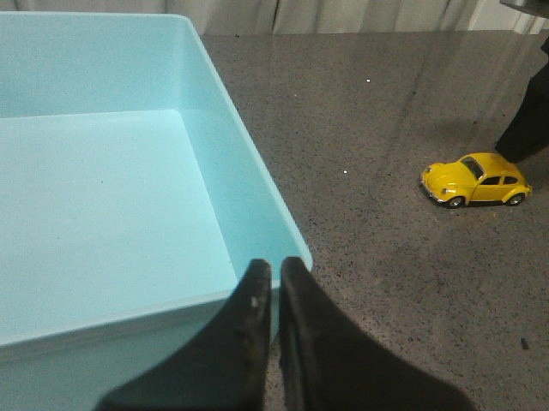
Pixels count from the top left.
> How far apart sideways are the gripper tips and the yellow beetle at (x=481, y=175), and in what direction?
A) left: 0.202m
B) right: 0.202m
B)
> find the forward offset of the yellow beetle at (x=481, y=175) from the fingertips along the approach axis
A) 0.286m
B) 0.406m
A)
